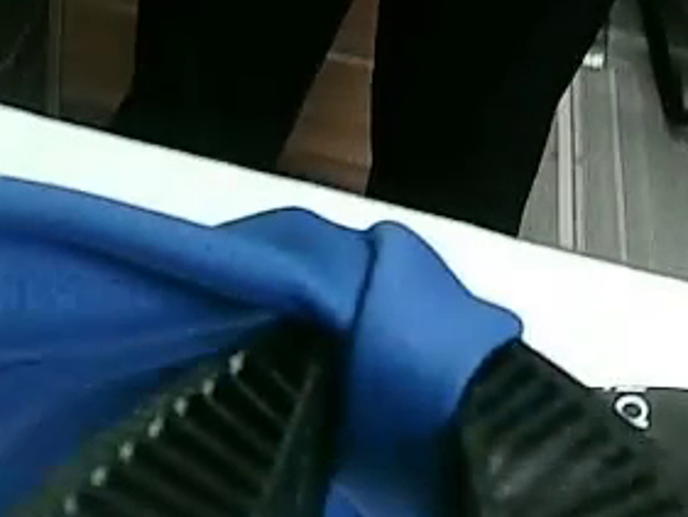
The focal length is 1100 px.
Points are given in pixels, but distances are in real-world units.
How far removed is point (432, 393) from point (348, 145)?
4.816 feet

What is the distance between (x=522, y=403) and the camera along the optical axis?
11.2 centimetres

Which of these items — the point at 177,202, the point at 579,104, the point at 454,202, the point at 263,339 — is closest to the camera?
the point at 263,339

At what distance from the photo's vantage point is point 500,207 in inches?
37.96

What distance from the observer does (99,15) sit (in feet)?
4.961

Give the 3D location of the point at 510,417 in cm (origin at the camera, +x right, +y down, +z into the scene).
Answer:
(1.7, 1.6, 11.0)

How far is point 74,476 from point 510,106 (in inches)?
30.82

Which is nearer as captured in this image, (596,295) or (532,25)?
(596,295)

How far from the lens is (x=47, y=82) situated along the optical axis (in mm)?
1777

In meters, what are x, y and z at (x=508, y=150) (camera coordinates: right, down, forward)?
(0.135, -0.089, 0.902)

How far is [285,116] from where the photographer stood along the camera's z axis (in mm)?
927

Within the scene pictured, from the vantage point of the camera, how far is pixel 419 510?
125 mm

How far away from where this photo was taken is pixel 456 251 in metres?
0.574

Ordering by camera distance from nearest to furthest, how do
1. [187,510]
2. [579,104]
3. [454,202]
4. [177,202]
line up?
1. [187,510]
2. [177,202]
3. [454,202]
4. [579,104]

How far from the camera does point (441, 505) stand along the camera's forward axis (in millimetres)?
122

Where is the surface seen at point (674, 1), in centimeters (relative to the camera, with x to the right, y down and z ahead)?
(65.9, -51.2, 212.2)

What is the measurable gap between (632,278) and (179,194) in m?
0.242

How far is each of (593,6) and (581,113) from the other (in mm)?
1090

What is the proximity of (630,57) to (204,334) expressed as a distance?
6.500ft

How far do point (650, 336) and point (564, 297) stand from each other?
1.89 inches

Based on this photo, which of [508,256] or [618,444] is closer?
[618,444]

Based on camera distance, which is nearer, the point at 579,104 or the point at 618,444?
the point at 618,444

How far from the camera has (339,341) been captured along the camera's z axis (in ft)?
0.419
